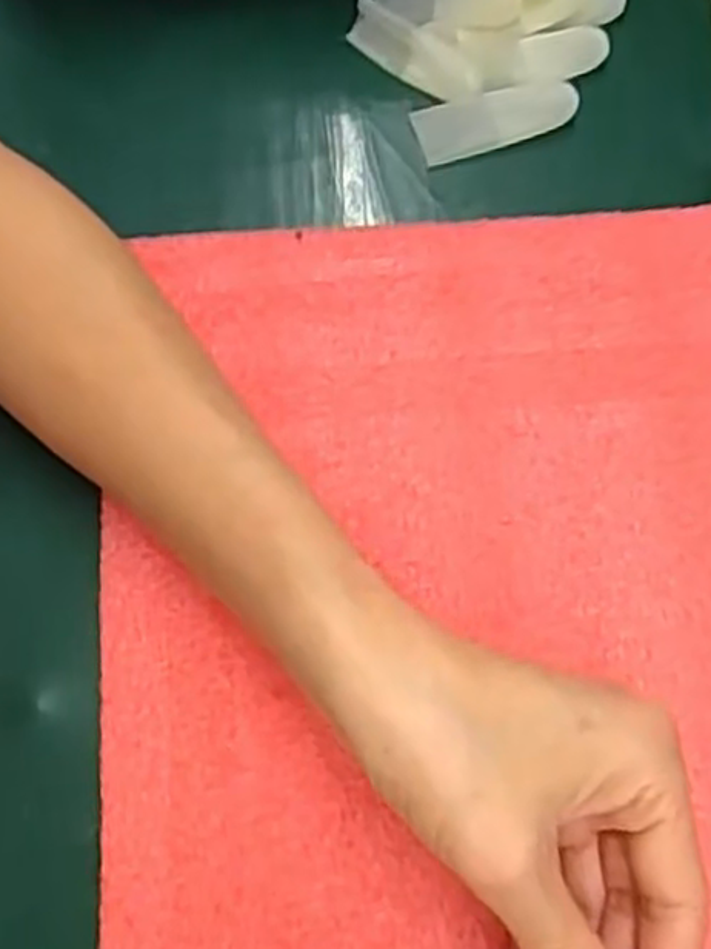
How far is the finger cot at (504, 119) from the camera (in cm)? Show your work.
Opposite edges: (417, 141), (579, 96)
True span: about 6.0 cm
Span in the image = sqrt((579 - 417)^2 + (141 - 96)^2) = 168 px
Focal length: about 1040 px
Depth = focal length * true span / span in the image = 1040 * 6.0 / 168 = 37.1 cm
